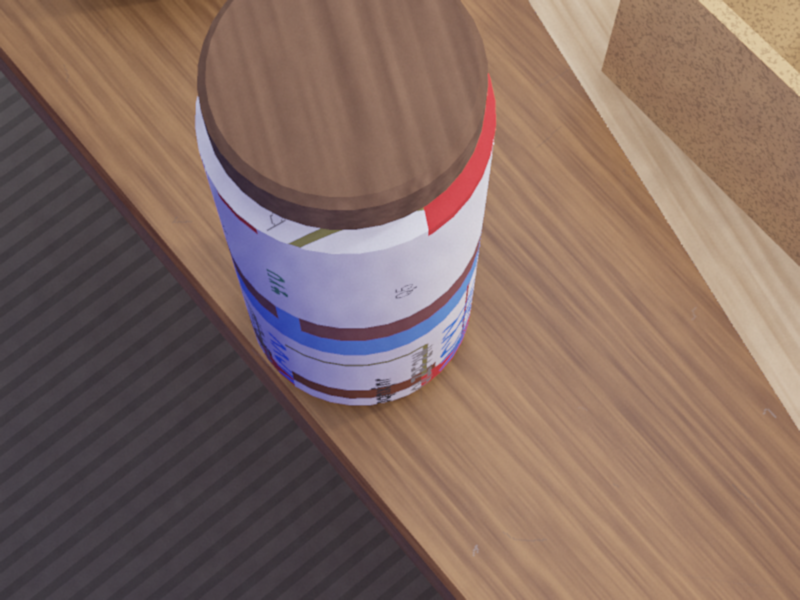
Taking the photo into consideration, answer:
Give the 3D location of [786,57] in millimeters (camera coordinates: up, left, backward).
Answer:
(76, -122, -476)

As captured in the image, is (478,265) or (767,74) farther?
(478,265)

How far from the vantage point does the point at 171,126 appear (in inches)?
18.60

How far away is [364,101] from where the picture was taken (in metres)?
0.31

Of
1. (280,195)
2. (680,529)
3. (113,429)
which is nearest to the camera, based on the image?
(280,195)

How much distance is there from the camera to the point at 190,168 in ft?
1.53

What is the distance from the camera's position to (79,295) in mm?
1152

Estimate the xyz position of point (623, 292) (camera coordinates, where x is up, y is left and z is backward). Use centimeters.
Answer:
(0.2, -6.7, -45.5)

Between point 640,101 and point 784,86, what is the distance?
3.12 inches

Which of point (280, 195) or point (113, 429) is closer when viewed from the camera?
point (280, 195)

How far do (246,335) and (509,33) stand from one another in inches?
5.10

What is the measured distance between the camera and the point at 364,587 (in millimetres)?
1080

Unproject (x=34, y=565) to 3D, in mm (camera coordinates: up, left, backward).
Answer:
(-191, 262, -1085)

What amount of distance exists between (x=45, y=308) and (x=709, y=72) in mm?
811

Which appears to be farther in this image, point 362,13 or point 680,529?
point 680,529

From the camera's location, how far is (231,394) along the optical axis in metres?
1.13

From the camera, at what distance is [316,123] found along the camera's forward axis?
1.009 ft

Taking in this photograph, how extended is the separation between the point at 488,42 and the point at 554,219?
0.209 ft

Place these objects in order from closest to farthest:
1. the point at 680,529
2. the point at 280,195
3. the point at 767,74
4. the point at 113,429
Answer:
the point at 280,195
the point at 767,74
the point at 680,529
the point at 113,429

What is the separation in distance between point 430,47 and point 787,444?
0.19 metres

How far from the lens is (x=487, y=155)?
32.7 centimetres

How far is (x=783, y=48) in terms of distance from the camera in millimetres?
477

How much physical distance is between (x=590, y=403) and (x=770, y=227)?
7.7 cm
